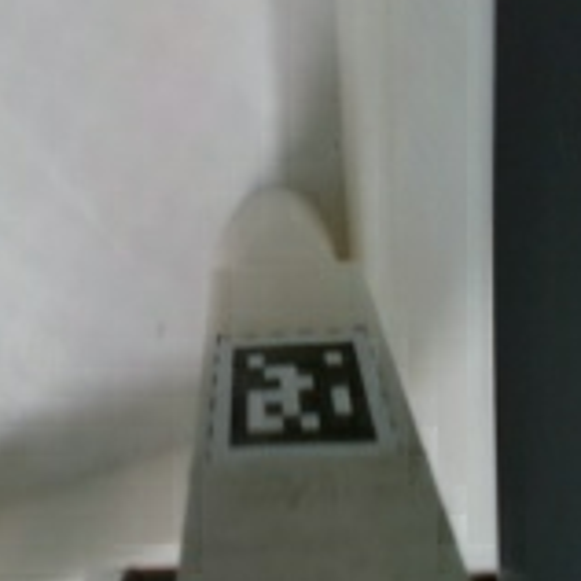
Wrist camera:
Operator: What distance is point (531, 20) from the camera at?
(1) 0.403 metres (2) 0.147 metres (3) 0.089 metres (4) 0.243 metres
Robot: 2
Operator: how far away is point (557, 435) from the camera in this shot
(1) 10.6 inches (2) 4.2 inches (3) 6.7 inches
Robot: 3
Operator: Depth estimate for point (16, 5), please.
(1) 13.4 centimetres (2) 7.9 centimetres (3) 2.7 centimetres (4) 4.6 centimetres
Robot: 1
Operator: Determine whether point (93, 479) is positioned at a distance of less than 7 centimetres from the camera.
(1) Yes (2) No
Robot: 2
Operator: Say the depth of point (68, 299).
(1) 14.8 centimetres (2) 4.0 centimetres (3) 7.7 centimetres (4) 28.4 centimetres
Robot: 1
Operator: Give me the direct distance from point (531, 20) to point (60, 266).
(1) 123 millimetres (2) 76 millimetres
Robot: 1
